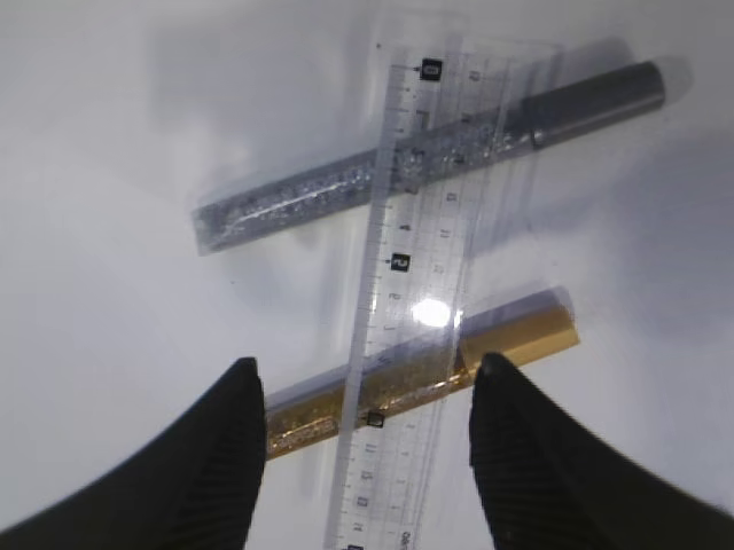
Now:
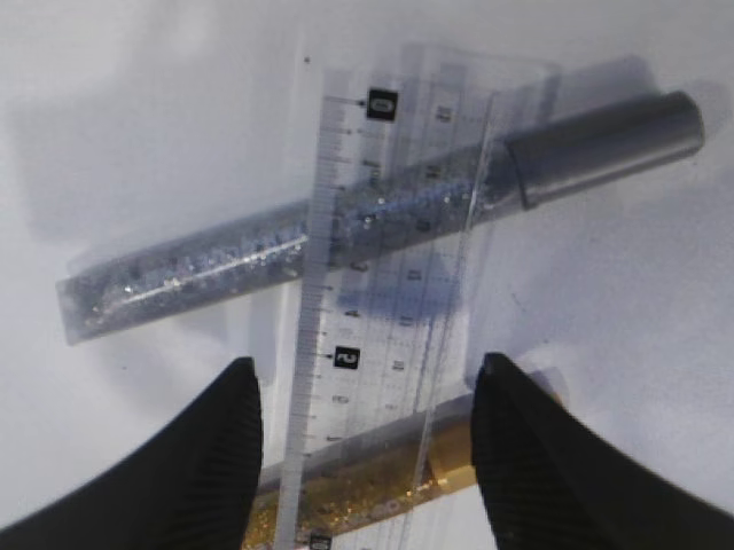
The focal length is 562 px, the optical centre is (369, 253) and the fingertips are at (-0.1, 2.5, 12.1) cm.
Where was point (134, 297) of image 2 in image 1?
[250, 215]
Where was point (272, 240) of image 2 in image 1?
[350, 173]
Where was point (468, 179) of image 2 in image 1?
[491, 124]
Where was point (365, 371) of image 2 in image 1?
[414, 273]
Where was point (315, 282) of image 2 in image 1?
[380, 203]
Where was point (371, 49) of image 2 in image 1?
[424, 34]
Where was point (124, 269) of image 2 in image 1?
[243, 197]
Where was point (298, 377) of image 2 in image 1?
[364, 278]
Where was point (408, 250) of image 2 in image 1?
[448, 178]
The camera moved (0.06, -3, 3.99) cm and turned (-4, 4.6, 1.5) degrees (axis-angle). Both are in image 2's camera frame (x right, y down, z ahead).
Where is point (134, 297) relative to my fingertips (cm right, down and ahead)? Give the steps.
In image 1: (250, 215)
Lens distortion: small
Without the rotation = (250, 215) rotated by (4, -4.6, -1.5) degrees = (199, 178)
Parallax in y = 178 − 297 = -119 px
Pixels from centre = 178 − 253 = -75 px
Depth = (focal length × move down − pixels from centre × move ahead) / parallax = (562 × (-3) − (-75) × 3.99) / (-119) = (-1686 − (-299.25)) / (-119) = -1386.75 / (-119) = 11.7 cm
Right of the camera = (x − centre x) × depth / focal length = (134 − 369) × 11.7 / 562 = -4.9 cm
Down from the camera = (y − centre y) × depth / focal length = (297 − 253) × 11.7 / 562 = 0.9 cm
From the fingertips = (right, down, depth) − fingertips = (-4.9, 0.9, 11.7) − (-0.1, 2.5, 12.1) = (-4.8, -1.6, -0.4) cm
Between the fingers? maybe
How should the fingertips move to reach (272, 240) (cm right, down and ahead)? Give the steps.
In image 1: (350, 173)
Lens distortion: small
Without the rotation = (350, 173) rotated by (4, -4.6, -1.5) degrees = (301, 133)
Parallax in y = 133 − 240 = -107 px
Pixels from centre = 133 − 253 = -120 px
Depth = (focal length × move down − pixels from centre × move ahead) / parallax = (562 × (-3) − (-120) × 3.99) / (-107) = (-1686 − (-478.8)) / (-107) = -1207.2 / (-107) = 11.3 cm
Right of the camera = (x − centre x) × depth / focal length = (272 − 369) × 11.3 / 562 = -2.0 cm
Down from the camera = (y − centre y) × depth / focal length = (240 − 253) × 11.3 / 562 = -0.3 cm
From the fingertips = (right, down, depth) − fingertips = (-2.0, -0.3, 11.3) − (-0.1, 2.5, 12.1) = (-1.9, -2.8, -0.8) cm
Between the fingers? no
